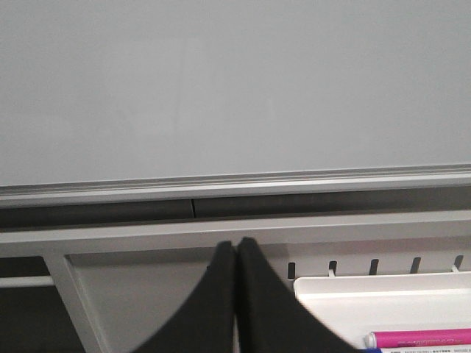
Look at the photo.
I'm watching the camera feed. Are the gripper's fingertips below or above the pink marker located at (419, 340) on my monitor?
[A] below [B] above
[B] above
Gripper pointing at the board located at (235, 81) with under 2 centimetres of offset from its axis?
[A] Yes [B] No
[B] No
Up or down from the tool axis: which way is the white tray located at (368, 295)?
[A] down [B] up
[A] down
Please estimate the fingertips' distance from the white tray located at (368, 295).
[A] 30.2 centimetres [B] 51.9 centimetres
[A] 30.2 centimetres
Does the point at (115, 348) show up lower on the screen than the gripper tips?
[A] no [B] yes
[B] yes
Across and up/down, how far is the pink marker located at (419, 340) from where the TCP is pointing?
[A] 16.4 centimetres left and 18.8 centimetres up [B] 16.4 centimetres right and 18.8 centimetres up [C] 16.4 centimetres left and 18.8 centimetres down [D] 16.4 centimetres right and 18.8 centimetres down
[D] 16.4 centimetres right and 18.8 centimetres down
